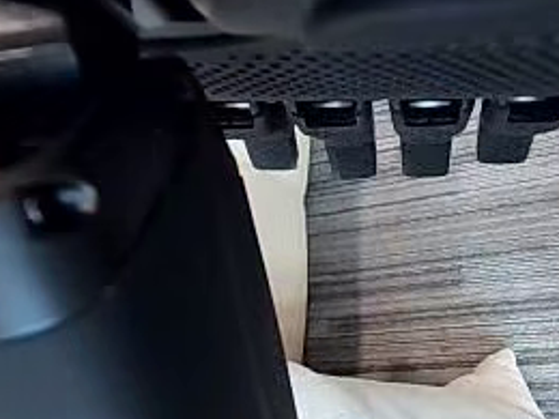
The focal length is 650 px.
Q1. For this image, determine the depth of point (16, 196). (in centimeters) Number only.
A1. 4.6

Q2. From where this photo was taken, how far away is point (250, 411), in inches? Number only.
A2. 2.4

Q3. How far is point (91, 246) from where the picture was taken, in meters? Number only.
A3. 0.048

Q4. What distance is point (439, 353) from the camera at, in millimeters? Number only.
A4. 625

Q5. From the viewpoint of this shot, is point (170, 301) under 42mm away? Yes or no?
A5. no

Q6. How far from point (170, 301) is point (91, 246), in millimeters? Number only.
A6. 8

